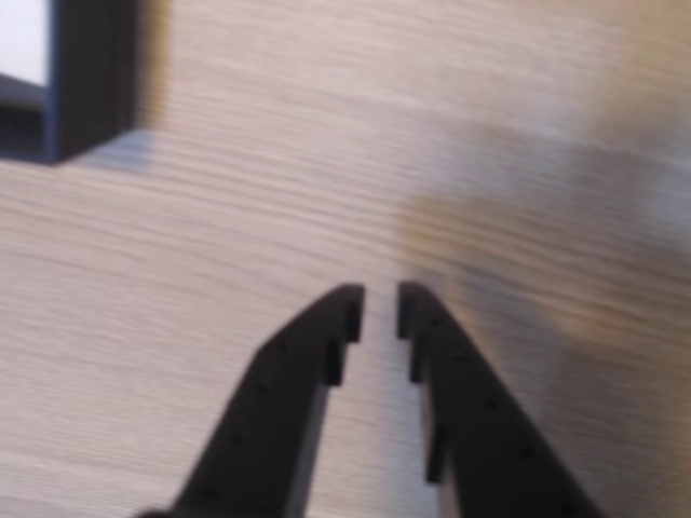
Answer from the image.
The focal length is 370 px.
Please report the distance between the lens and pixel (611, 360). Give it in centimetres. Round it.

17 cm

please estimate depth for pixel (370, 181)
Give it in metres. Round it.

0.17 m

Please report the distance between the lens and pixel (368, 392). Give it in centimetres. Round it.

19 cm

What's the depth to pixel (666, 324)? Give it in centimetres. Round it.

16 cm

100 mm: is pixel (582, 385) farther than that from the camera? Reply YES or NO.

YES

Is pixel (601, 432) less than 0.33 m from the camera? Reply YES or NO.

YES

